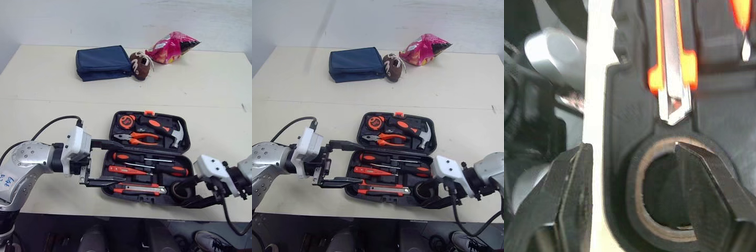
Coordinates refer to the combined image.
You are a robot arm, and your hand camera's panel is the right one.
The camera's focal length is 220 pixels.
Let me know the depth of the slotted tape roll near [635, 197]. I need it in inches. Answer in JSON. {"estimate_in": 4.2}
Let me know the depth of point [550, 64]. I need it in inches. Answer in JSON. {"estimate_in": 12.5}
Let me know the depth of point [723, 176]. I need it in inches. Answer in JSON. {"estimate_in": 2.7}
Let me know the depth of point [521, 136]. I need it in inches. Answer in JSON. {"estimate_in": 9.2}
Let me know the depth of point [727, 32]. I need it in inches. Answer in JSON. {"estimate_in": 4.7}
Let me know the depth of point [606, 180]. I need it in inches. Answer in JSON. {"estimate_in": 4.2}
